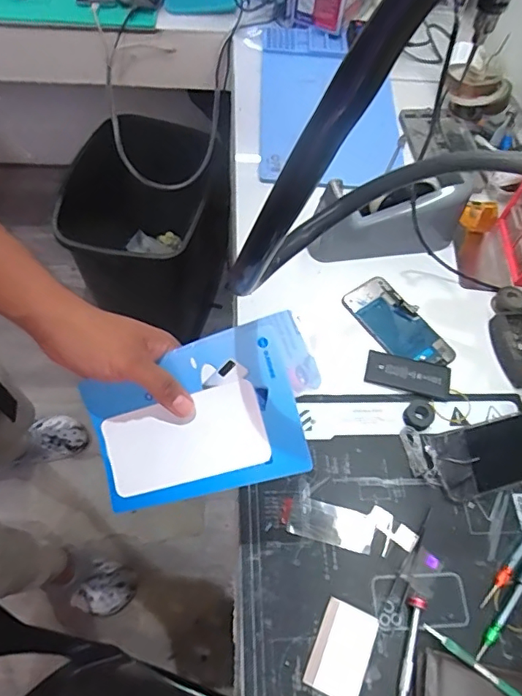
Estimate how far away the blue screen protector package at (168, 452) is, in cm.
42.4
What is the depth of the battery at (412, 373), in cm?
61.4
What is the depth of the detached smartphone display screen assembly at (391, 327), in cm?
65.3
